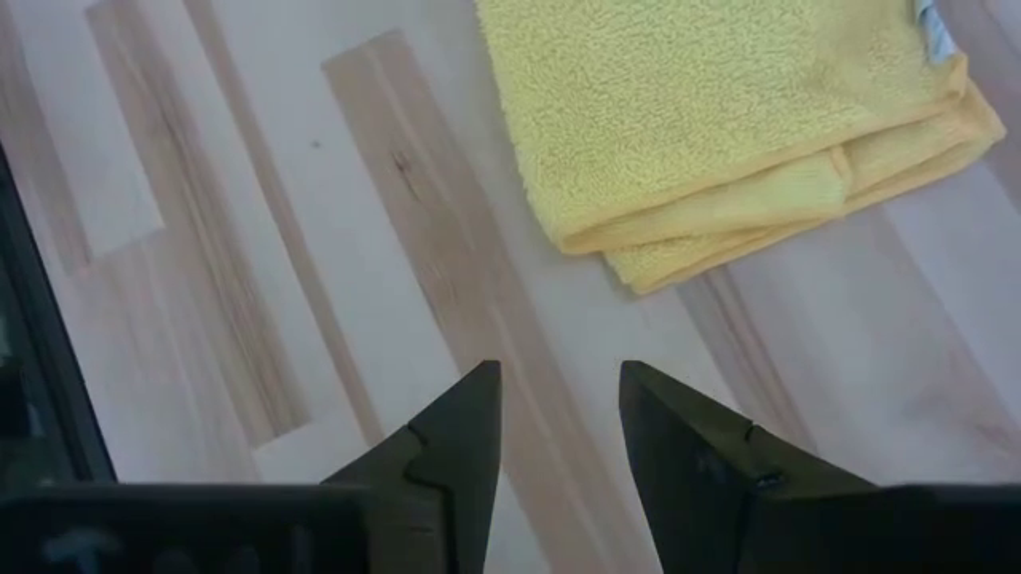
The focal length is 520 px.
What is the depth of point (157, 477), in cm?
20.3
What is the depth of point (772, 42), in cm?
20.0
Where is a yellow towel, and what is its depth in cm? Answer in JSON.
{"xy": [721, 120], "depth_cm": 20.1}
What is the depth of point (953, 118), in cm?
19.7
